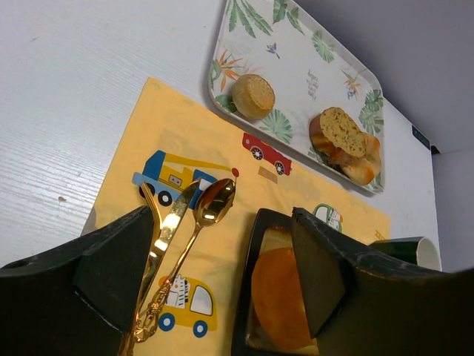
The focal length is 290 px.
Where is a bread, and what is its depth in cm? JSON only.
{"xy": [252, 93], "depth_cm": 40.5}
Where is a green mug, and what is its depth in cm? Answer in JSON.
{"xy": [418, 251], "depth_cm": 44.7}
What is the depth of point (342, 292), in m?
0.08
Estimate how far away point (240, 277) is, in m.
0.38
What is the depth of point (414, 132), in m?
0.81
